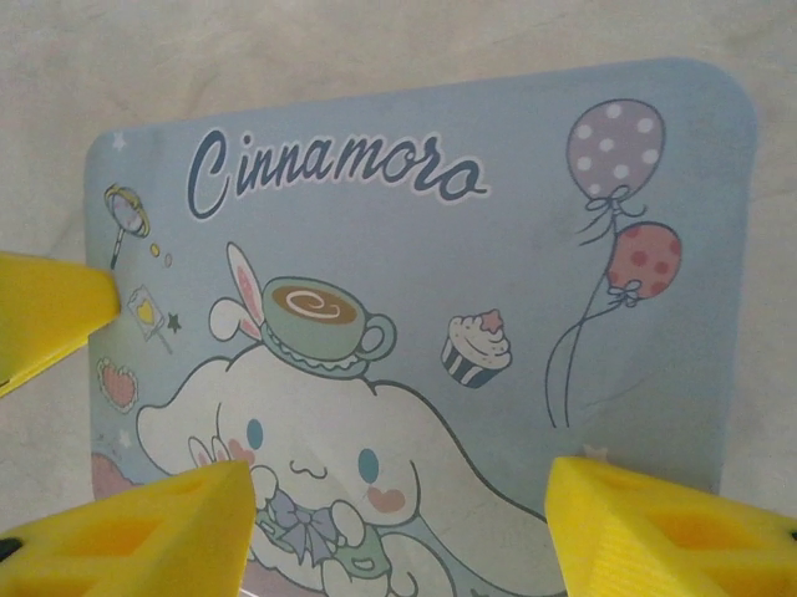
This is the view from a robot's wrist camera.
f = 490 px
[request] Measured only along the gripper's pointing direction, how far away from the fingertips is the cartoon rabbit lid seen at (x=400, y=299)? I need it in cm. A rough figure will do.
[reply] The cartoon rabbit lid seen at (x=400, y=299): 3 cm.
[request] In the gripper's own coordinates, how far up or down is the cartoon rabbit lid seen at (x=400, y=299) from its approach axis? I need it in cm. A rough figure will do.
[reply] Shift 3 cm up.
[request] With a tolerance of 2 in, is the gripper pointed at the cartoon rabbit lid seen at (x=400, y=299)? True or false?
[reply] True
